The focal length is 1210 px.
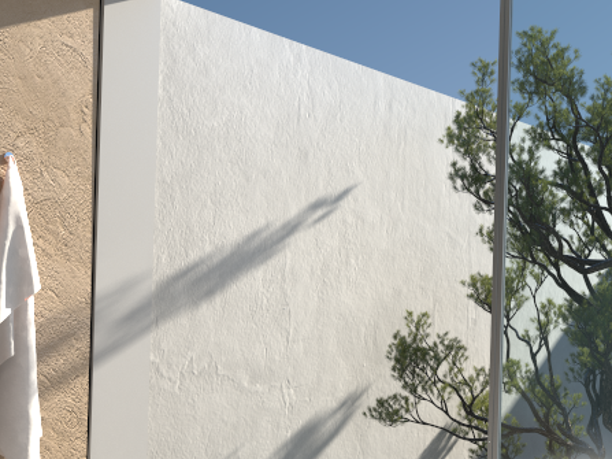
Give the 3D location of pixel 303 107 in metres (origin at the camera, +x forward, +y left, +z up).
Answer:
(7.04, 0.01, 0.68)

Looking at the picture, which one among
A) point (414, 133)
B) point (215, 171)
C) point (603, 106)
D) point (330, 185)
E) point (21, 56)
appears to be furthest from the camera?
point (414, 133)

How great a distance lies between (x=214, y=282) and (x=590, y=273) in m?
2.78

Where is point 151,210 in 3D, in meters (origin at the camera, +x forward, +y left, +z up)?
(6.16, 0.76, 0.09)

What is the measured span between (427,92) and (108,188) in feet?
8.84

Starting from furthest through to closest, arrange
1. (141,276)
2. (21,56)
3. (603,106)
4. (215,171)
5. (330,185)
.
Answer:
(330,185) > (215,171) > (141,276) > (21,56) > (603,106)

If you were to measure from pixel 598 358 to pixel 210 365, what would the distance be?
9.23 feet

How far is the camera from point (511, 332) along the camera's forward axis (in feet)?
14.0

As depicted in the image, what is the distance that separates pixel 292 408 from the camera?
6.81m

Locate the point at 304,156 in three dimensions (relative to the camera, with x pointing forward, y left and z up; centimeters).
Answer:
(702, 0, 41)

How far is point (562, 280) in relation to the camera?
4145mm

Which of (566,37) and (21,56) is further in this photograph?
(21,56)

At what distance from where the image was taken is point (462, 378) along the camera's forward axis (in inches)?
286

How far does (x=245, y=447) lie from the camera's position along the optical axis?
652 cm

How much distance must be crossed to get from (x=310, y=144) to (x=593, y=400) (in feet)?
11.1

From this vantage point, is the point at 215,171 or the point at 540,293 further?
the point at 215,171

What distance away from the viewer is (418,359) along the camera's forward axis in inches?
276

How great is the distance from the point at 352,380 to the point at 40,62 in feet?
8.65

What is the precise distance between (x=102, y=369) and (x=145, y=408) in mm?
334

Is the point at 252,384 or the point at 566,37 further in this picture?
the point at 252,384

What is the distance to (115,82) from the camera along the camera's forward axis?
19.9 ft

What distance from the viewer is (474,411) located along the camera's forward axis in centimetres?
765

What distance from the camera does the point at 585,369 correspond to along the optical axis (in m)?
4.04
